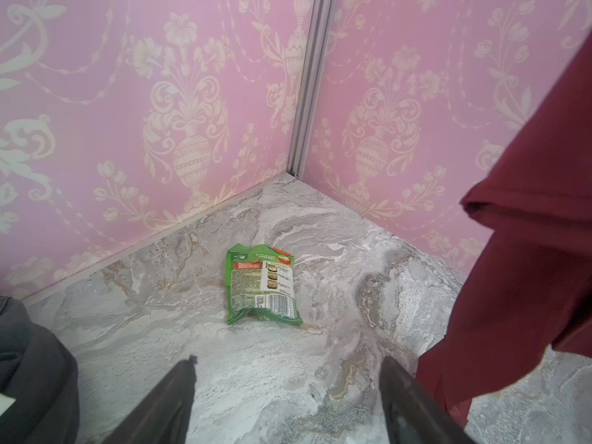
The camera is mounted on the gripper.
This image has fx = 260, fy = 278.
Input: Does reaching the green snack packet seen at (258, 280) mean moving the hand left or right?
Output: Left.
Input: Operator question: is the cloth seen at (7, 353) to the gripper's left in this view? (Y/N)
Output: Y.
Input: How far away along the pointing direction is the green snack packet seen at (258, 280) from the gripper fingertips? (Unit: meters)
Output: 0.264 meters.
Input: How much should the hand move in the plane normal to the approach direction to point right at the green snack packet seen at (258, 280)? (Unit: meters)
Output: Left by 0.042 meters, then down by 0.166 meters.
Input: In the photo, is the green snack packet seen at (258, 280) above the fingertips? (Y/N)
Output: Y.
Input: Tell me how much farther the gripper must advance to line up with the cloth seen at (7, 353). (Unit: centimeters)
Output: 9.8 centimeters.
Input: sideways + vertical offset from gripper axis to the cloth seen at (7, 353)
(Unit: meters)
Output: Left by 0.249 meters, then down by 0.111 meters.
